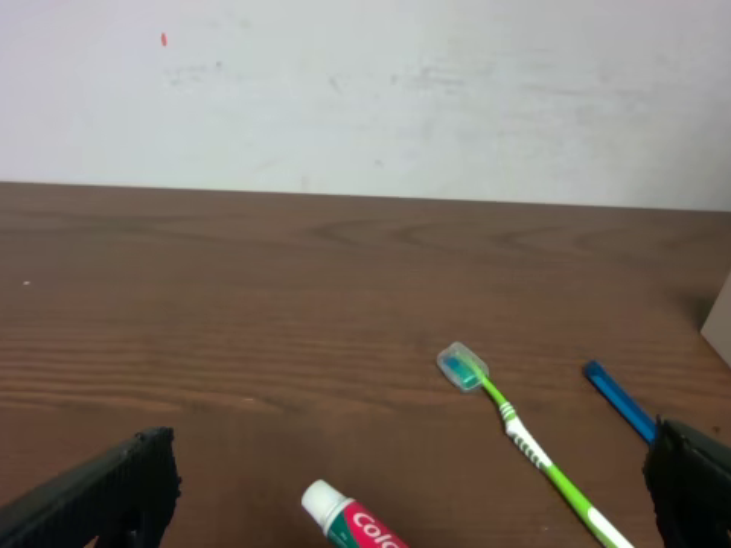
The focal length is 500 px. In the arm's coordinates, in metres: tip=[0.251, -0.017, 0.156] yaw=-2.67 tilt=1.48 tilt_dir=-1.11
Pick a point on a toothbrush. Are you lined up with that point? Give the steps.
Toothbrush: pixel (465, 370)
Where the gripper would land if it went straight down: below the image
Error right in the image ~ 0.059 m
Error up in the image ~ 0.198 m
Image right, in the arm's axes = (cos(yaw), sin(yaw)) = (cos(-2.67), sin(-2.67)) = (-0.891, -0.454)
Image up, in the arm's axes = (-sin(yaw), cos(yaw)) = (0.454, -0.891)
Move = error right * image right + error up * image up = 0.059 * (-0.891, -0.454) + 0.198 * (0.454, -0.891) = (0.037, -0.203) m
Target = tip + move = (0.251, -0.017) + (0.037, -0.203) = (0.288, -0.220) m
Distance to move = sqrt(0.037**2 + (-0.203)**2) = 0.206 m
Lined up (within 0.02 m)? 0.206 >= 0.02, so no
